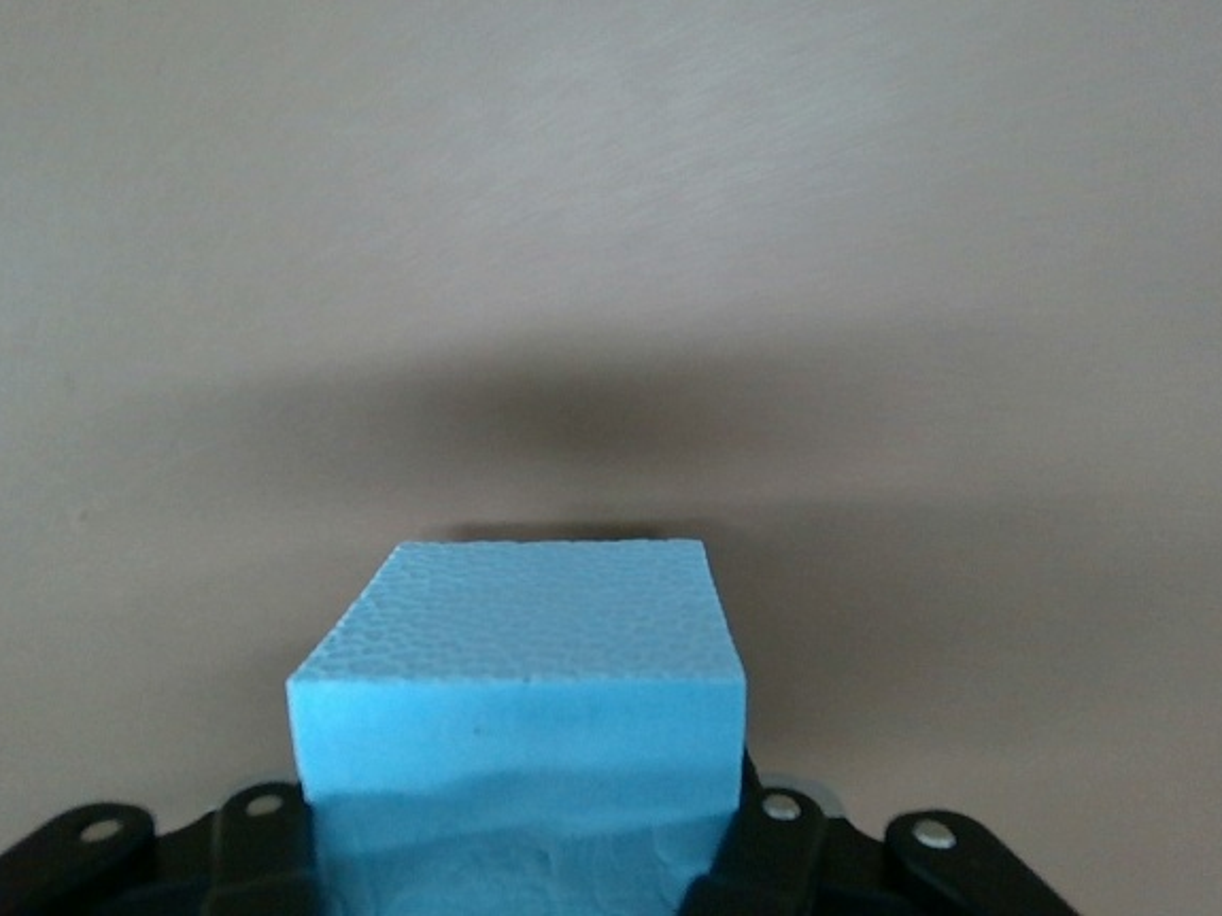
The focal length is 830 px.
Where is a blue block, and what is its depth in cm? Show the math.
Location: (517, 719)
Endpoints: (292, 727), (742, 727)
Size in pixels = 742 - 292 = 450 px
True size ≈ 6.0 cm
Depth = focal length × true size / size in pixels = 830 × 6.0 / 450 = 11.1 cm
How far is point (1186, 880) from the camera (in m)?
0.20
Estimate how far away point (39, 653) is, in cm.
19.3
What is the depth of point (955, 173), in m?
0.17
